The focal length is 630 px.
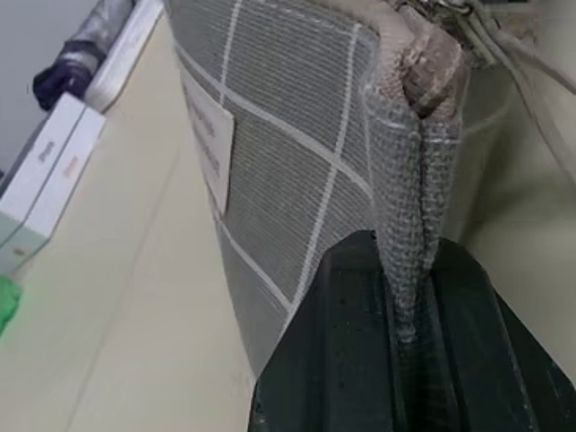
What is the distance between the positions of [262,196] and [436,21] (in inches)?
2.58

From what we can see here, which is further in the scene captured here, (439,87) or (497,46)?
(497,46)

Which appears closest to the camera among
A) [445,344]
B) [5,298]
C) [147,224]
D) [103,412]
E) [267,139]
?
[445,344]

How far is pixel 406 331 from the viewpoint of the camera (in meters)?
0.073

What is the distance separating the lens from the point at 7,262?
0.603 m

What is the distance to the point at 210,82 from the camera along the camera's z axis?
149 mm

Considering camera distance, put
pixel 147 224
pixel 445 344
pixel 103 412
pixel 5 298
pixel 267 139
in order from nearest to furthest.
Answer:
pixel 445 344
pixel 267 139
pixel 103 412
pixel 147 224
pixel 5 298

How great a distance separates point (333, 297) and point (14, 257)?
587 mm

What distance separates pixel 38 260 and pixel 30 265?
21 millimetres

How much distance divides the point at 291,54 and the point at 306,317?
0.191ft

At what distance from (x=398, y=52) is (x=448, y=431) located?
0.043 m

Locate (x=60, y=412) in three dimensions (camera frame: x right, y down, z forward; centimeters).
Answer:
(-11.8, 10.3, 33.4)

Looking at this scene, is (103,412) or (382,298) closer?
(382,298)

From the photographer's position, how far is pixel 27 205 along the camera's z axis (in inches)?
22.58

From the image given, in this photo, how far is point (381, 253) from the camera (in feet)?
0.248

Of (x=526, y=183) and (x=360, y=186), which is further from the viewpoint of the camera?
(x=526, y=183)

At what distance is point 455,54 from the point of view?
7.1cm

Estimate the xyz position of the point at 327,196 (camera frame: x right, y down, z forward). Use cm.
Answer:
(0.7, -0.4, 11.4)

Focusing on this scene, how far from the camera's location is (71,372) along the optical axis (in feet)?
1.161

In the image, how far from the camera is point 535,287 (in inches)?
5.24

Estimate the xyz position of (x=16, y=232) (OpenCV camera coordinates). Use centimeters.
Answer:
(-24.2, 1.5, 57.2)

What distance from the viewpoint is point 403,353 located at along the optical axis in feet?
0.237

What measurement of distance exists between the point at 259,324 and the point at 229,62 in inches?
2.61
